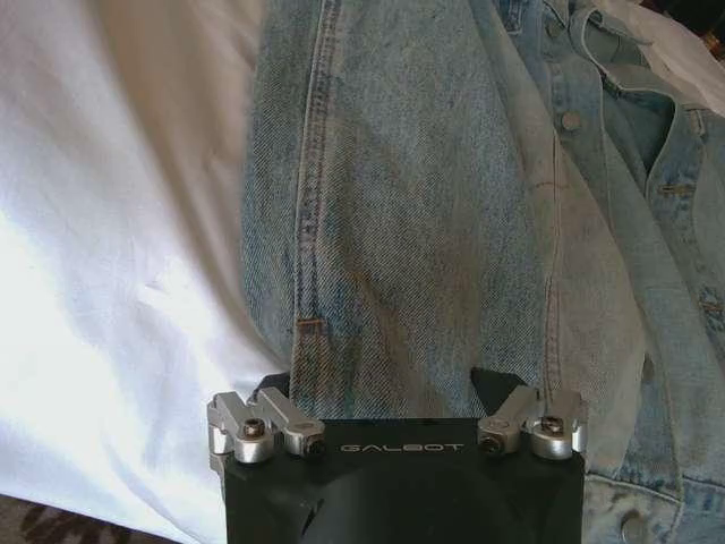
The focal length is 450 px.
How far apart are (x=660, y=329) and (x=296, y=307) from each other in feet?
0.942

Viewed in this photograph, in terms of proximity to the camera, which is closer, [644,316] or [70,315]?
[70,315]

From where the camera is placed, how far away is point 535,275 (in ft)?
0.821

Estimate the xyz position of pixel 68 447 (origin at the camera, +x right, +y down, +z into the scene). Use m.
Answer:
(-0.117, 0.066, 0.175)

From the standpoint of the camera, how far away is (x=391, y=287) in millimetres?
209

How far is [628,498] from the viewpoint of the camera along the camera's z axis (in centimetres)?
25.9

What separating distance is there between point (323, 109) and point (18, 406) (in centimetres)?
18.1

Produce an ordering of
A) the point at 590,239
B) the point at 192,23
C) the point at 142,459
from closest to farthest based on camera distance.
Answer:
the point at 142,459 → the point at 192,23 → the point at 590,239

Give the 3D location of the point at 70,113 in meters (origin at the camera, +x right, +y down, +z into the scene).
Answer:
(-0.103, -0.058, 0.156)

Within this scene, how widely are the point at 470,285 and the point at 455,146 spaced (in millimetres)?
76

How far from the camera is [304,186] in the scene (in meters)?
0.208

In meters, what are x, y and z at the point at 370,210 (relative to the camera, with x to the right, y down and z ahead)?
(0.003, -0.033, 0.215)

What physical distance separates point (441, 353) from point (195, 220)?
0.412 feet

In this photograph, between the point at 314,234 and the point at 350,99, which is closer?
the point at 314,234

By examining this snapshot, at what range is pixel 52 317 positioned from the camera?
157 mm

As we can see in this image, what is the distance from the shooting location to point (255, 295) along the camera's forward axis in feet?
0.626

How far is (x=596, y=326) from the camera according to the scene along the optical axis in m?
0.268

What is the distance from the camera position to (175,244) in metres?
0.177

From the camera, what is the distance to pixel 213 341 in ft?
0.600

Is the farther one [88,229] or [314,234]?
[314,234]

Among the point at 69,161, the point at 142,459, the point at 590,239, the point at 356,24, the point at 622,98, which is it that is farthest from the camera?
the point at 622,98

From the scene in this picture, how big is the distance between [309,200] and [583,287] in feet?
0.586

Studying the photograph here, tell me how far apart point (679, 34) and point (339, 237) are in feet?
4.916
